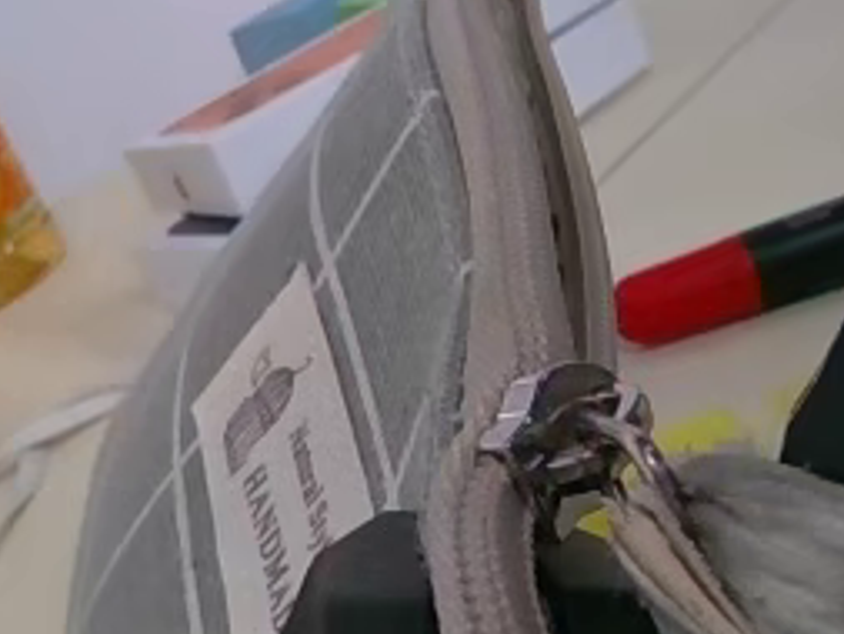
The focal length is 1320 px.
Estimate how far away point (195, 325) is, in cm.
17.9
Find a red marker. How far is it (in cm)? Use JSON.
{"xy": [805, 255], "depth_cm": 27.6}
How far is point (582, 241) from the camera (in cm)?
11.2
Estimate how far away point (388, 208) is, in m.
0.138
